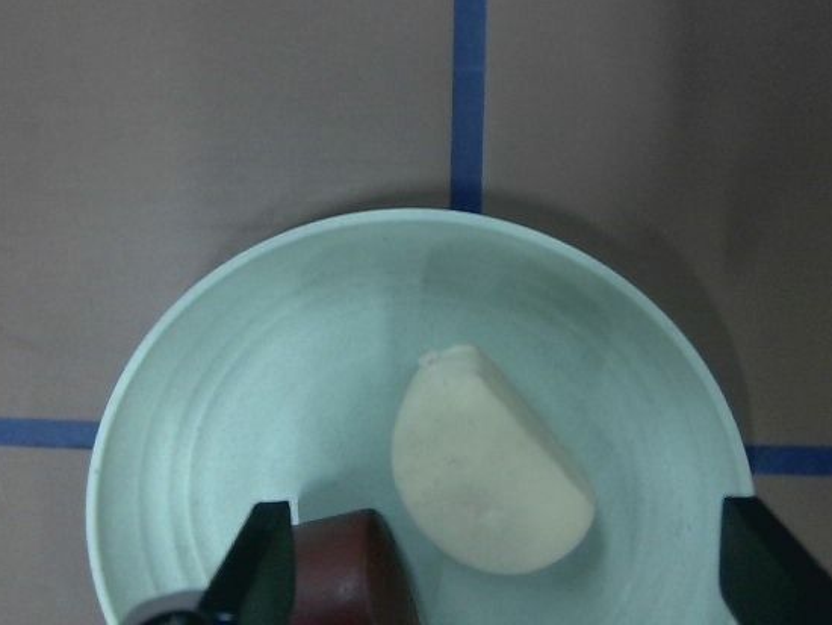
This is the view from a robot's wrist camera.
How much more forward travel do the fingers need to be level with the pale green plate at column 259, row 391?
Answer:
The axial distance from the jaws to the pale green plate is 6.8 cm.
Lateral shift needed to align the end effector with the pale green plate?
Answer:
The TCP must translate sideways to align with the pale green plate, by 7.3 cm to the left.
